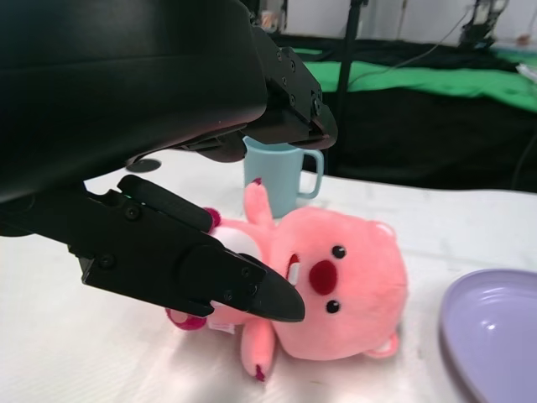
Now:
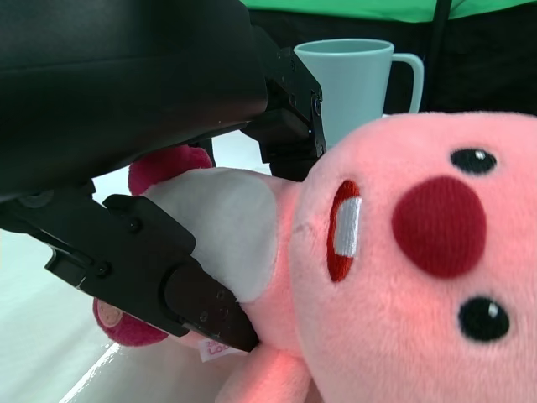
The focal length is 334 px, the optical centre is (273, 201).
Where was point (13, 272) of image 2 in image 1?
[73, 307]
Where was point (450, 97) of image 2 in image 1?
[353, 145]
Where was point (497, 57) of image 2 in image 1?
[382, 119]
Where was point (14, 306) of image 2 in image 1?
[86, 328]
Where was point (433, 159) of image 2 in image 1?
[312, 250]
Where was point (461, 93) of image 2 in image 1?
[360, 142]
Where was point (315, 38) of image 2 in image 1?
hidden
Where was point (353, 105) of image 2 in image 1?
[282, 180]
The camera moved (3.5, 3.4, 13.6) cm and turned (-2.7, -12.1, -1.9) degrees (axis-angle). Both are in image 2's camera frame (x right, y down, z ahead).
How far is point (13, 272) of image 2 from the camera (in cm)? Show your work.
Same point in image 1: (73, 307)
Lens distortion: small
With the camera's turn undone = (73, 307) rotated by (2.7, 12.1, 1.9) degrees = (158, 276)
Shift in x = 158 - 13 = 145 px
Pixels from centre = 158 - 273 = -115 px
Depth = (focal length * move right - pixels from centre * move ahead) / shift = (334 * 3.5 - (-115) * 13.6) / 145 = (1169 - (-1564)) / 145 = 2733 / 145 = 18.8 cm
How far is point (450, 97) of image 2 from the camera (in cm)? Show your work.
Same point in image 1: (353, 145)
Lens distortion: small
With the camera's turn undone = (353, 145) rotated by (2.7, 12.1, 1.9) degrees = (436, 128)
Shift in y = 128 - 97 = 31 px
Pixels from centre = 128 - 201 = -73 px
Depth = (focal length * move down - pixels from centre * move ahead) / shift = (334 * 3.4 - (-73) * 13.6) / 31 = (1135.6 - (-992.8)) / 31 = 2128.4 / 31 = 68.7 cm
